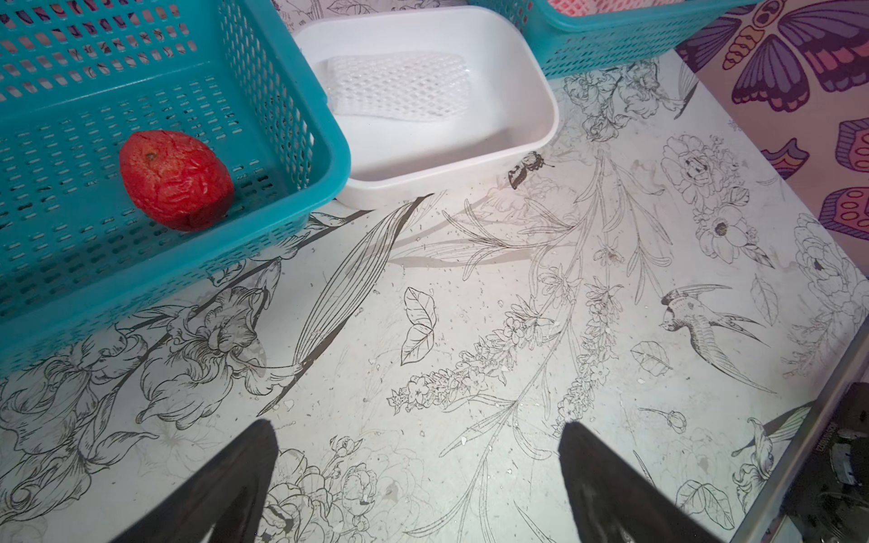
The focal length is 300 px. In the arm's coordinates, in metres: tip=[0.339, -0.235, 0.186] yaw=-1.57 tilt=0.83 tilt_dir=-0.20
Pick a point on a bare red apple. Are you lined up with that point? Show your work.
Bare red apple: pixel (177, 181)
Spot straight below the gripper: (378, 403)
Offset right in the picture ≈ -0.149 m
Offset up in the picture ≈ 0.139 m
Picture right, in the arm's axes = (cos(yaw), sin(yaw)) = (cos(-1.57), sin(-1.57)) = (0.001, -1.000)
Picture up, in the arm's axes = (-sin(yaw), cos(yaw)) = (1.000, 0.001)
Move = offset right × picture right + offset up × picture up = -0.149 × (0.001, -1.000) + 0.139 × (1.000, 0.001) = (0.139, 0.149) m
New position = tip + move = (0.339, -0.235) + (0.139, 0.149) = (0.478, -0.086) m
Distance to move = √(0.139² + 0.149²) = 0.204 m
Lined up (within 0.02 m)? 0.204 ≥ 0.02, so no
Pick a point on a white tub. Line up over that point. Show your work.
White tub: pixel (541, 140)
Spot straight below the gripper: (378, 403)
Offset right in the picture ≈ 0.137 m
Offset up in the picture ≈ 0.212 m
Picture right, in the arm's axes = (cos(yaw), sin(yaw)) = (cos(-1.57), sin(-1.57)) = (0.001, -1.000)
Picture up, in the arm's axes = (-sin(yaw), cos(yaw)) = (1.000, 0.001)
Move = offset right × picture right + offset up × picture up = 0.137 × (0.001, -1.000) + 0.212 × (1.000, 0.001) = (0.212, -0.137) m
New position = tip + move = (0.339, -0.235) + (0.212, -0.137) = (0.551, -0.372) m
Distance to move = √(0.212² + (-0.137)²) = 0.252 m
Already lined up (within 0.02 m)? 0.252 ≥ 0.02, so no
